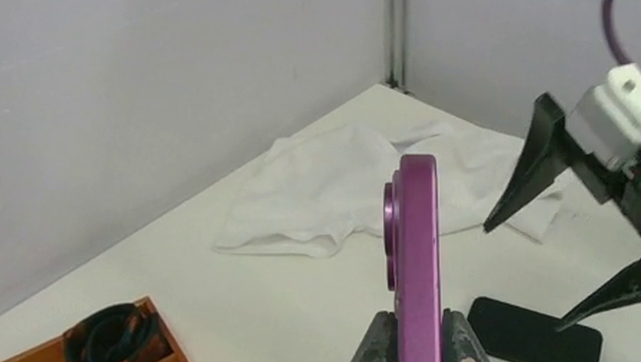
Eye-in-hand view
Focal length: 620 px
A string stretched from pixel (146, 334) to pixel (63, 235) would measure 226 mm.
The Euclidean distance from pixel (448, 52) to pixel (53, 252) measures 636 mm.
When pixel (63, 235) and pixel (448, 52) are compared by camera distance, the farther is pixel (448, 52).
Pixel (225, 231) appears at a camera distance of 800 mm.
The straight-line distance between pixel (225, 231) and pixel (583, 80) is 534 mm.
